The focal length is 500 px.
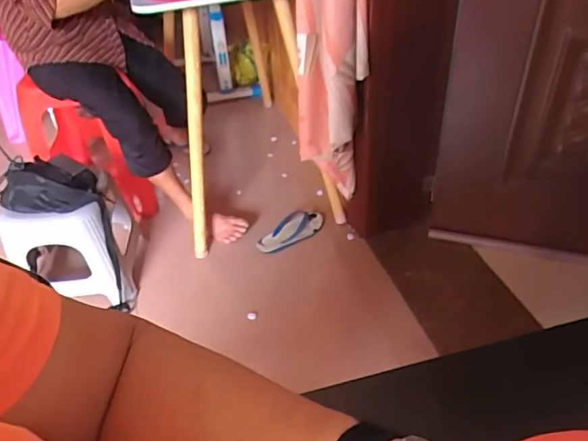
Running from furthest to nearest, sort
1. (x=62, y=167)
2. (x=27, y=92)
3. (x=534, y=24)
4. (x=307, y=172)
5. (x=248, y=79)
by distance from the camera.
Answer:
(x=248, y=79) > (x=307, y=172) > (x=27, y=92) > (x=62, y=167) > (x=534, y=24)

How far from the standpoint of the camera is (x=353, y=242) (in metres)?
1.574

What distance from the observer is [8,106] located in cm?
208.3

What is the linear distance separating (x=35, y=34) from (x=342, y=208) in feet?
3.447

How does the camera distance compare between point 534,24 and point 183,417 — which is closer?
point 183,417

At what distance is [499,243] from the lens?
153.8cm

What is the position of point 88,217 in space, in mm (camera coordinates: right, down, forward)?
(-513, -6, 1251)

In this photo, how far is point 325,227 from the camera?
1614mm

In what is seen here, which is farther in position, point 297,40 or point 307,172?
point 307,172

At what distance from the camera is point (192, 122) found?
1.376 m

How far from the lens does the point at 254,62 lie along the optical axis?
2475mm

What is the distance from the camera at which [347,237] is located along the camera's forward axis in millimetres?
1586

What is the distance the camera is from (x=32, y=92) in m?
1.441

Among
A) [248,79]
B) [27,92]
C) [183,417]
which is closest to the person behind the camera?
[183,417]

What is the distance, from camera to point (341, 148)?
1.313 metres

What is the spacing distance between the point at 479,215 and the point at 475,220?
2.6 cm

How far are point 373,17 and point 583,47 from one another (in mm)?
474

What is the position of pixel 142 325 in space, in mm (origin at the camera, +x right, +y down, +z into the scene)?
(-97, 67, 318)

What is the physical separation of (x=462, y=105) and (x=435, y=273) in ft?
1.579

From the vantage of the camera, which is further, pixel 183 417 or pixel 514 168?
pixel 514 168

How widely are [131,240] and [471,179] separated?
1.025m

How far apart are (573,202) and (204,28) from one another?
1767 millimetres

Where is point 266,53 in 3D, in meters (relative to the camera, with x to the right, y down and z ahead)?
(-0.126, -0.783, 2.382)
